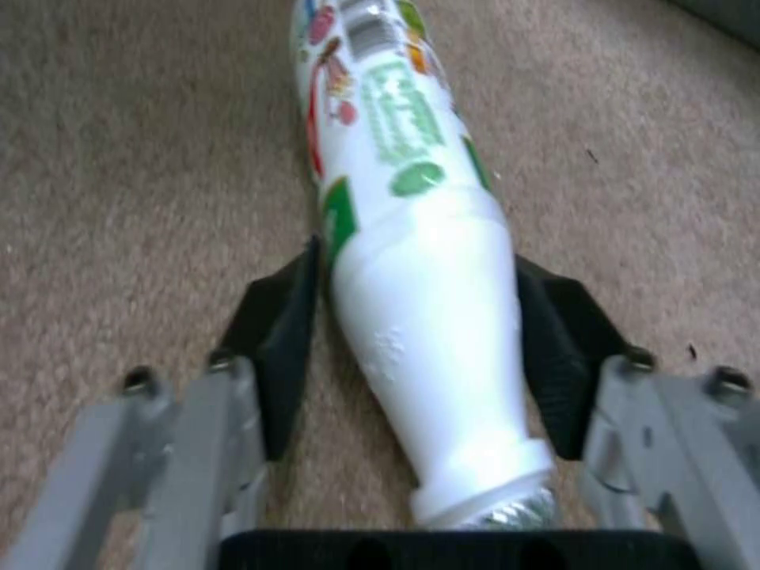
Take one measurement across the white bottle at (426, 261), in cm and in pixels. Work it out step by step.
Physical size ≈ 5.1 cm
Endpoints: (330, 279), (510, 246)
Apparent size = √((510 − 330)² + (279 − 246)²) = 183 px
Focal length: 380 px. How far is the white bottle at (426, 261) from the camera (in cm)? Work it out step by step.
Distance = focal length × physical size / apparent size = 380 × 5.1 / 183 = 10.6 cm
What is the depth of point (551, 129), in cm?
20.5
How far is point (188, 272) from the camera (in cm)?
12.2
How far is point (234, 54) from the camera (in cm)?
16.5
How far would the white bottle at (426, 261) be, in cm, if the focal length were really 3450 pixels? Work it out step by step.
Distance = focal length × physical size / apparent size = 3450 × 5.1 / 183 = 96.1 cm
